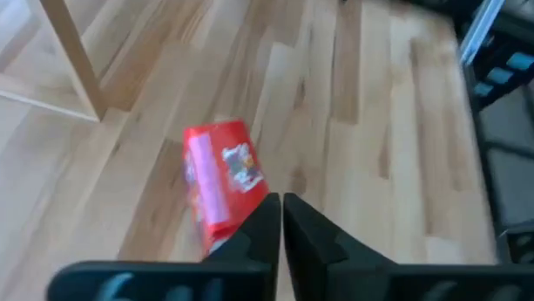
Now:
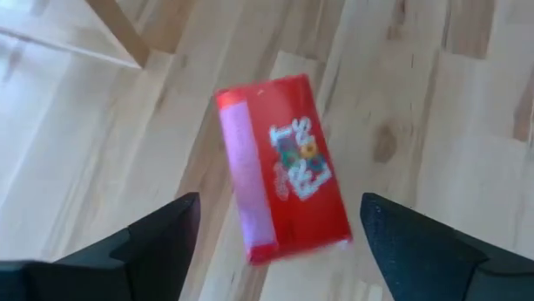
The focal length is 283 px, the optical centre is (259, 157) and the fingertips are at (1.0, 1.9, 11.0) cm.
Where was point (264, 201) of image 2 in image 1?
[221, 193]
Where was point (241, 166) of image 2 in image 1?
[205, 173]
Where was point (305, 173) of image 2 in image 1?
[247, 176]
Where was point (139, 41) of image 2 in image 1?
[101, 98]
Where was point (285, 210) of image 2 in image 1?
[235, 198]
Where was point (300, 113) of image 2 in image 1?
[242, 141]
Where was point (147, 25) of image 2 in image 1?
[107, 87]
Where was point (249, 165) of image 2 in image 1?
[210, 172]
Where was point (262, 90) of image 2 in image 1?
[217, 126]
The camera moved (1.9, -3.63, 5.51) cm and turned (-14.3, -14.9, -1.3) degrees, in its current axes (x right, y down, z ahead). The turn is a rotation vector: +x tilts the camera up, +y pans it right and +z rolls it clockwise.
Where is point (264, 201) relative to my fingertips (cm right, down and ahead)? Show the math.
Same point in image 1: (221, 193)
Lens distortion: small
Without the rotation = (221, 193) rotated by (14.3, 14.9, 1.3) degrees = (295, 122)
Parallax in y = 122 - 201 = -79 px
Pixels from centre = 122 - 157 = -35 px
Depth = (focal length * move down - pixels from centre * move ahead) / parallax = (283 * (-3.63) - (-35) * 5.51) / (-79) = (-1027.29 - (-192.85)) / (-79) = -834.44 / (-79) = 10.6 cm
Right of the camera = (x - centre x) * depth / focal length = (264 - 259) * 10.6 / 283 = 0.2 cm
Down from the camera = (y - centre y) * depth / focal length = (201 - 157) * 10.6 / 283 = 1.6 cm
From the fingertips = (right, down, depth) - fingertips = (0.2, 1.6, 10.6) - (1.0, 1.9, 11.0) = (-0.8, -0.3, -0.4) cm
If I closed now, would that point be between the fingertips? yes
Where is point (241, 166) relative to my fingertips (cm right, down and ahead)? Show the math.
Same point in image 1: (205, 173)
Lens distortion: small
Without the rotation = (205, 173) rotated by (14.3, 14.9, 1.3) degrees = (280, 101)
Parallax in y = 101 - 166 = -65 px
Pixels from centre = 101 - 157 = -56 px
Depth = (focal length * move down - pixels from centre * move ahead) / parallax = (283 * (-3.63) - (-56) * 5.51) / (-65) = (-1027.29 - (-308.56)) / (-65) = -718.73 / (-65) = 11.1 cm
Right of the camera = (x - centre x) * depth / focal length = (241 - 259) * 11.1 / 283 = -0.7 cm
Down from the camera = (y - centre y) * depth / focal length = (166 - 157) * 11.1 / 283 = 0.4 cm
From the fingertips = (right, down, depth) - fingertips = (-0.7, 0.4, 11.1) - (1.0, 1.9, 11.0) = (-1.7, -1.5, 0.1) cm
If I closed now, would that point be between the fingertips? maybe
